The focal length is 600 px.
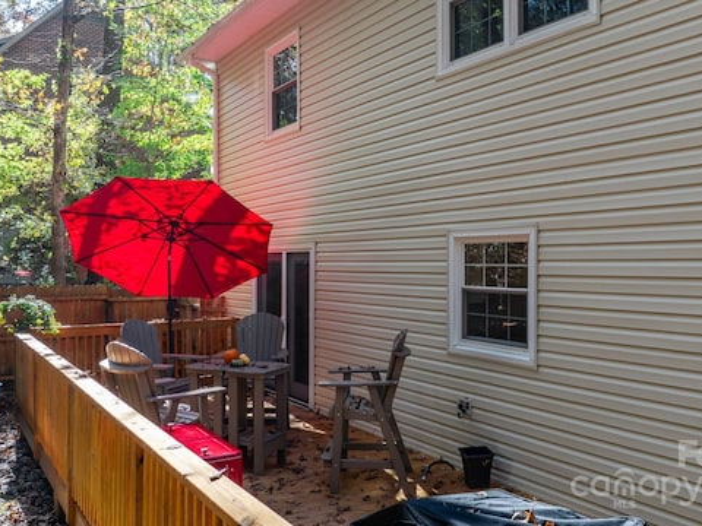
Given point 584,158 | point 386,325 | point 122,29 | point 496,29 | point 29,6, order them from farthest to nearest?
1. point 29,6
2. point 122,29
3. point 386,325
4. point 496,29
5. point 584,158

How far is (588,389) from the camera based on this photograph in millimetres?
4136

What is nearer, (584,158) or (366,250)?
(584,158)

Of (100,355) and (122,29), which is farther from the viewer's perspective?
(122,29)

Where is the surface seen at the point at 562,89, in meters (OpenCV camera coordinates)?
(1.55, -1.27, 4.34)

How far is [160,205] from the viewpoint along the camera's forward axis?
638 centimetres

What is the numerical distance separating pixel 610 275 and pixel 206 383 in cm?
587

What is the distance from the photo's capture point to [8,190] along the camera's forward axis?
43.8 ft

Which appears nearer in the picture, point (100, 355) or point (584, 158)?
point (584, 158)

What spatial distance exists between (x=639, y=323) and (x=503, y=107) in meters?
2.04

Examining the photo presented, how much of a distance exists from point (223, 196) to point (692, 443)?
16.2ft

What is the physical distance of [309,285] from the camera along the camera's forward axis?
307 inches

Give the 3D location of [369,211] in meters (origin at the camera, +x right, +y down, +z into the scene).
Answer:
(0.20, -0.57, 6.61)

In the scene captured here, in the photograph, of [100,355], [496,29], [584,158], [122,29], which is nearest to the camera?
[584,158]

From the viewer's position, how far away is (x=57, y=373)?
4.31 m

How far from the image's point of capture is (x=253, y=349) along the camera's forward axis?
6.86m

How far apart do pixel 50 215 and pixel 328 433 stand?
8827 mm

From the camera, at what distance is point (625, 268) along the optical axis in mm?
3907

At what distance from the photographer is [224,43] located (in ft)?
31.6

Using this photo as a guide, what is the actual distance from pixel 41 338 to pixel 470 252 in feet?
17.5

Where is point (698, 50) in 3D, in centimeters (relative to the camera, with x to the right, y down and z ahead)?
(206, -126, 351)

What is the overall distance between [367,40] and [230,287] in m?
3.21

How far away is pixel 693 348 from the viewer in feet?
11.5
